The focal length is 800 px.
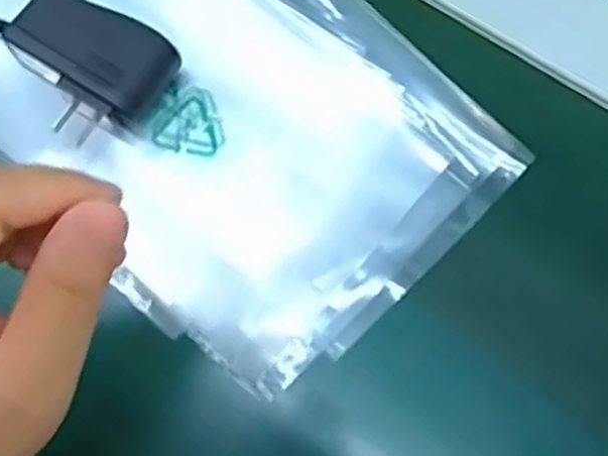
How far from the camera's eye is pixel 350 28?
0.380 metres

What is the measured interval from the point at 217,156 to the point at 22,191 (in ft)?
0.574

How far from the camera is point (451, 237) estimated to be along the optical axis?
1.181 ft

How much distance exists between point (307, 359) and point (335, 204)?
69 millimetres

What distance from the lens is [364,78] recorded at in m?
0.372

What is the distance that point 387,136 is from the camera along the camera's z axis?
365 millimetres

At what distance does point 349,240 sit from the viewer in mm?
357

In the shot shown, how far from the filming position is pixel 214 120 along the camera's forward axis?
0.366m

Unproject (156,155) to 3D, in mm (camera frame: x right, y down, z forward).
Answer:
(-70, -34, 363)

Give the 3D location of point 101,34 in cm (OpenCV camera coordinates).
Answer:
(-9.3, -8.8, 34.6)

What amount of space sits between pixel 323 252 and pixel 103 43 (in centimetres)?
13.5

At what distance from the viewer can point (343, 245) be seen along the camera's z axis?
356mm

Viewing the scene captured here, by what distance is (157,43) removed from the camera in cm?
34.8

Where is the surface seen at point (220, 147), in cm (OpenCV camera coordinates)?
(-4.0, -3.8, 36.3)

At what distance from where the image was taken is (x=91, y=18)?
0.346m

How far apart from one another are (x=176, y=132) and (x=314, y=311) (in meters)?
0.102

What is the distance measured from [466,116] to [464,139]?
0.040ft
